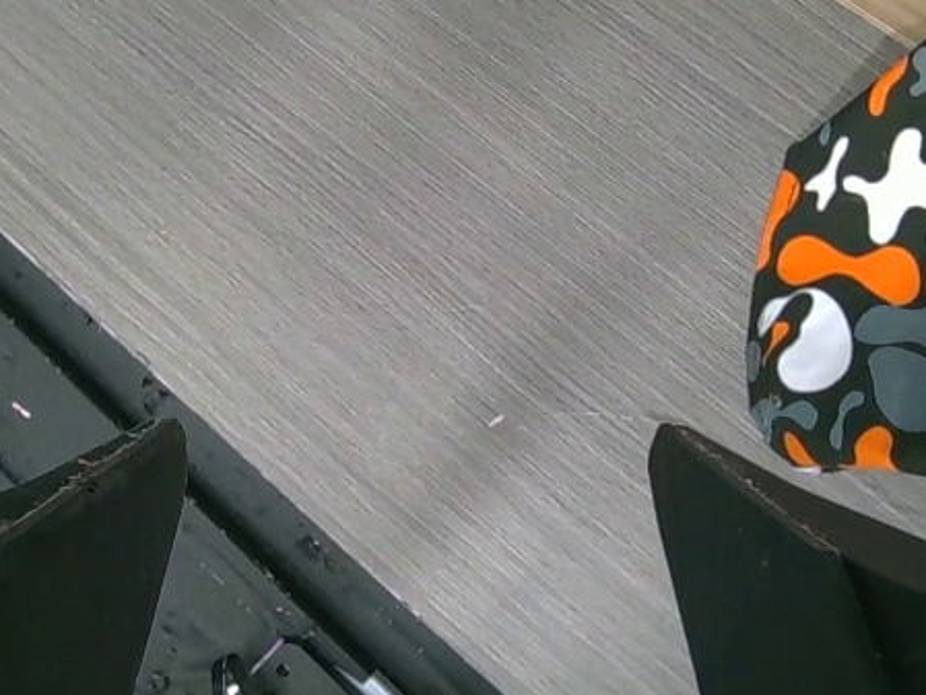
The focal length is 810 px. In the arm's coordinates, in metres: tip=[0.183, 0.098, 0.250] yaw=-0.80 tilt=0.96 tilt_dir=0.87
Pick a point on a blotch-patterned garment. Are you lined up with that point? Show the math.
Blotch-patterned garment: pixel (916, 345)
Spot straight below the gripper: (487, 421)
Offset right in the picture ≈ 0.171 m
Offset up in the picture ≈ 0.033 m
Picture right, in the arm's axes = (cos(yaw), sin(yaw)) = (cos(-0.80), sin(-0.80)) = (0.697, -0.717)
Picture up, in the arm's axes = (-sin(yaw), cos(yaw)) = (0.717, 0.697)
Move = offset right · picture right + offset up · picture up = 0.171 · (0.697, -0.717) + 0.033 · (0.717, 0.697) = (0.143, -0.100) m
New position = tip + move = (0.183, 0.098) + (0.143, -0.100) = (0.326, -0.002) m
Distance to move = √(0.143² + (-0.100)²) = 0.174 m
Lined up (within 0.02 m)? 0.174 ≥ 0.02, so no
